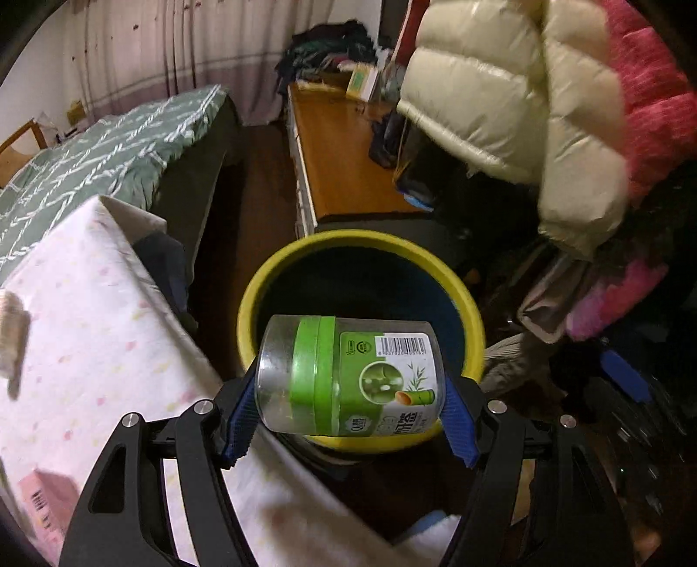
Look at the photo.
What's the range from the camera to the spot at pixel <394, 303>?
346 mm
Q: distance between the spot at pixel <257, 164> and the spot at pixel <366, 110>?
1106 mm
what depth is the spot at pixel <432, 315> at
300 mm
So how far away from us is the spot at pixel <366, 110> in this picture?
1019 mm
I want to know how far the spot at pixel <247, 97> is from the camera.
1961 mm
Checking: how far is the spot at pixel <363, 373> from my camera right now?
91 mm
